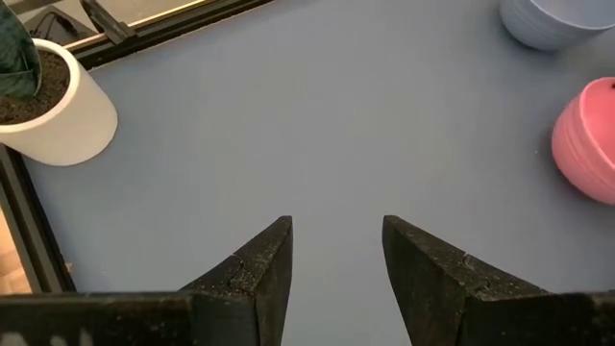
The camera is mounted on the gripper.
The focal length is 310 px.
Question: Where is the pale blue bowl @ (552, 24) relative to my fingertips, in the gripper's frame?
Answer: right: 11.2 in, up: 3.9 in and forward: 12.6 in

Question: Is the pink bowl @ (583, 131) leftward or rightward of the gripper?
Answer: right

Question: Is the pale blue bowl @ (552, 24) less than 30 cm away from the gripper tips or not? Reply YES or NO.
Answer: NO

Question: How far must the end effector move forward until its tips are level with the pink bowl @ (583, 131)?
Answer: 8.1 in

